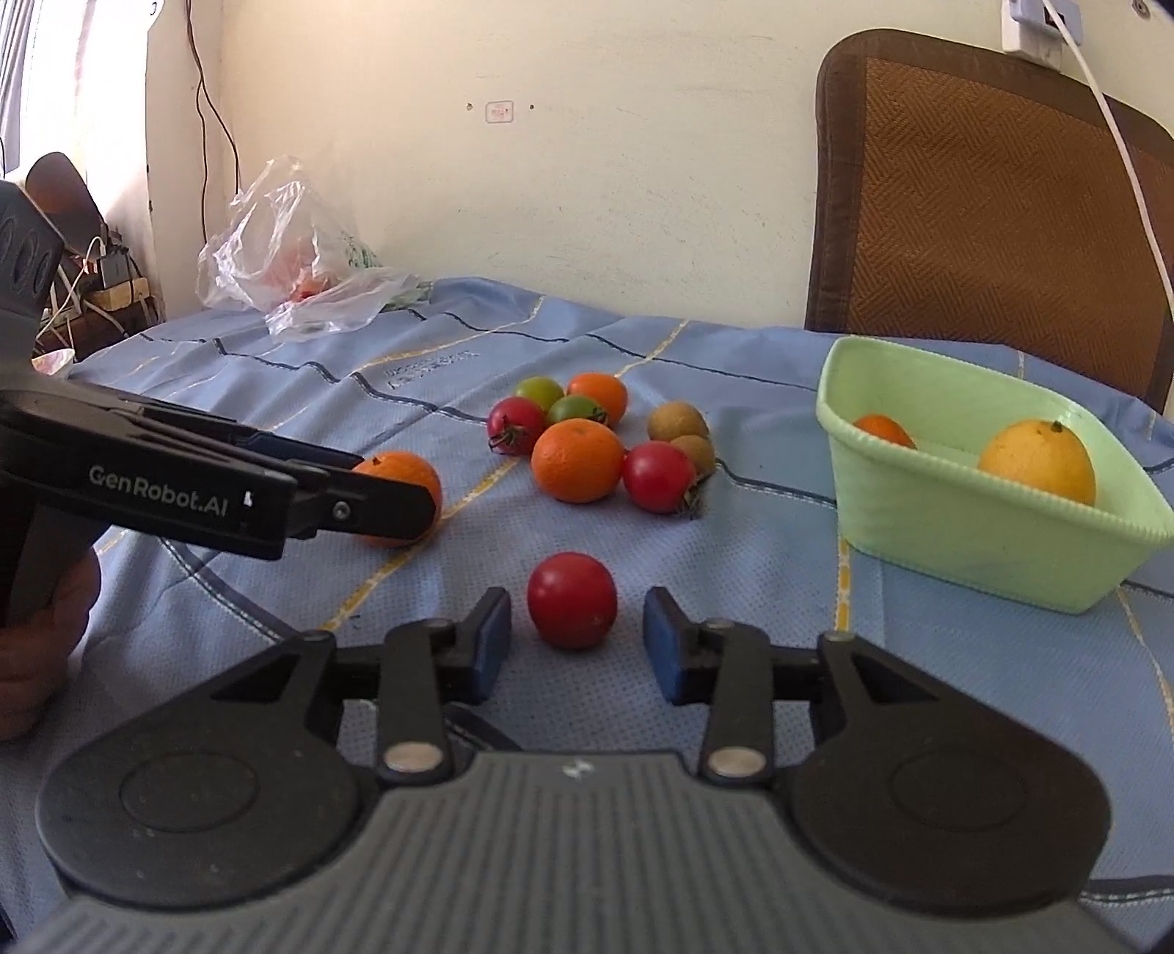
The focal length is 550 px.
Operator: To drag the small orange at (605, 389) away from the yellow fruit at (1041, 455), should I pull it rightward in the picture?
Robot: no
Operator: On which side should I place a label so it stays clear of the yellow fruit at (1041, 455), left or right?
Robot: left
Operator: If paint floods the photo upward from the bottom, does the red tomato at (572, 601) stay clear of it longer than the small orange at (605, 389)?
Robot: no
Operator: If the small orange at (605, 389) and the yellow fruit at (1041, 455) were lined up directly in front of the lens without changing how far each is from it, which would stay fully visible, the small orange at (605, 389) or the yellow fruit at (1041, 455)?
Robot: the yellow fruit
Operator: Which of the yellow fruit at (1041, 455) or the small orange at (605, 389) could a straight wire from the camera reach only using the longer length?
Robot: the small orange
